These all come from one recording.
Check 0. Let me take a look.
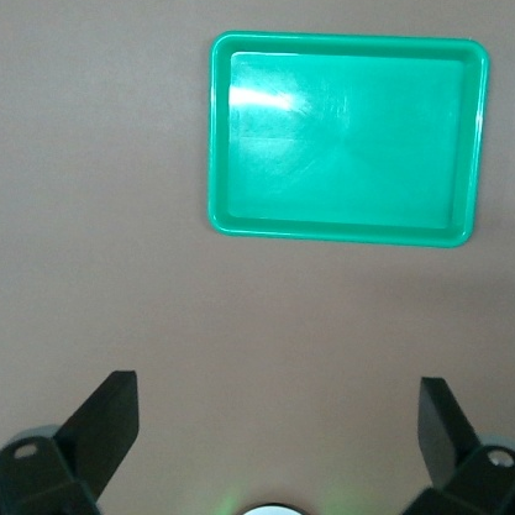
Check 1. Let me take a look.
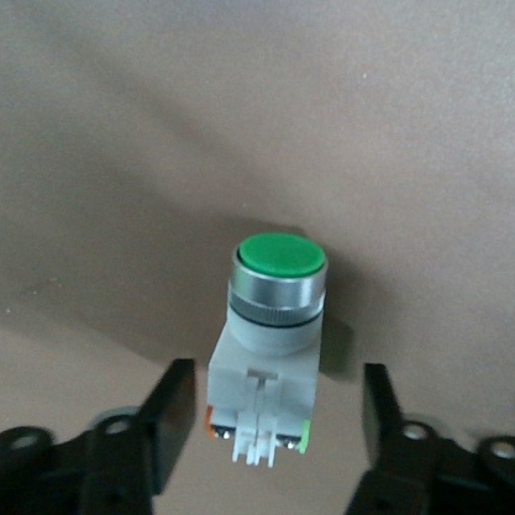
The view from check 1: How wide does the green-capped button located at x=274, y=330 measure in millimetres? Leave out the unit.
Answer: 29
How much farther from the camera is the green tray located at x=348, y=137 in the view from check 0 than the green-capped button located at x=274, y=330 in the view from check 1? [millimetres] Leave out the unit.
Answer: 489
